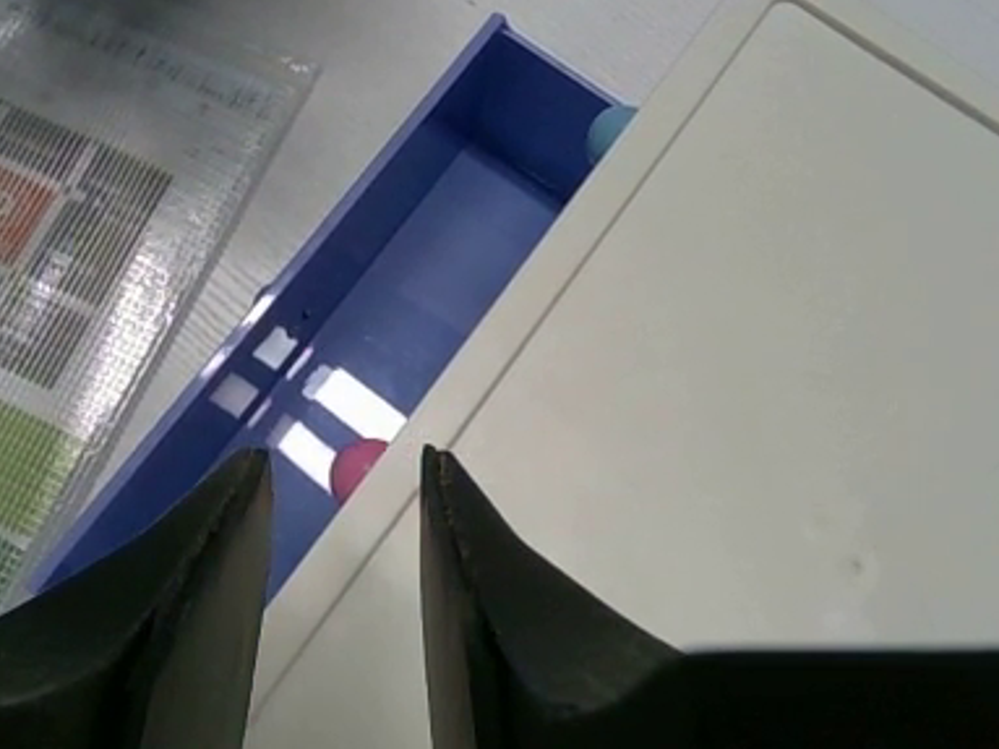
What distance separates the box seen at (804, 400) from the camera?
20.8 cm.

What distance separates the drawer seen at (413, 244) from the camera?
38.3 cm.

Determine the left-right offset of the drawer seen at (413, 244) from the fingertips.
1.5 cm to the right.

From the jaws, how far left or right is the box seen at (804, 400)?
9.1 cm to the right.

